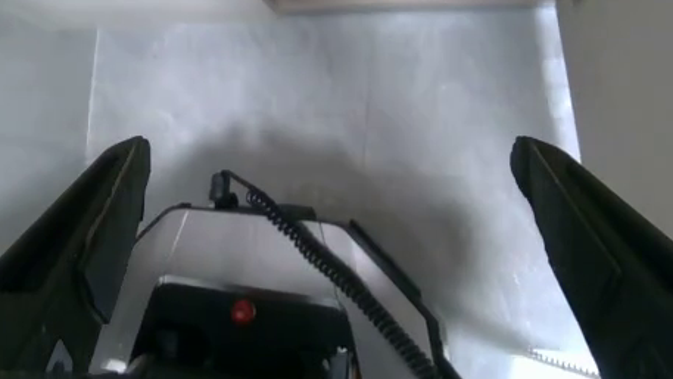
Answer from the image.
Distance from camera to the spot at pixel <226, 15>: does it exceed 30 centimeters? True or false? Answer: True
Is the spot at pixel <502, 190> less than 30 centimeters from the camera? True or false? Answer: False
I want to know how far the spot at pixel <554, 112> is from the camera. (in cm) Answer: 75.5 centimeters
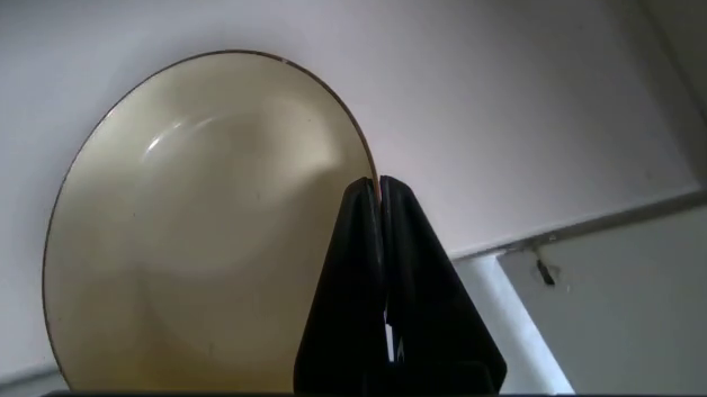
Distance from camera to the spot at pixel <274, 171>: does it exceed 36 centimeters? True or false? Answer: False
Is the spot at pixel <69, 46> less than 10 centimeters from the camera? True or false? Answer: False
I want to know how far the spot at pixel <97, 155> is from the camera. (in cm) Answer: 16.2 centimeters
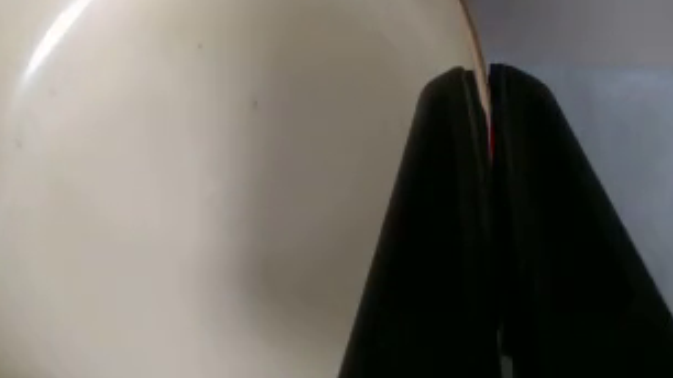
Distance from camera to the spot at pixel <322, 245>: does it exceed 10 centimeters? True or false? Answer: True
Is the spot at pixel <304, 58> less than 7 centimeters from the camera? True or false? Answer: False
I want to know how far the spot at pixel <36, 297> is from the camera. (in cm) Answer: 18.0 centimeters
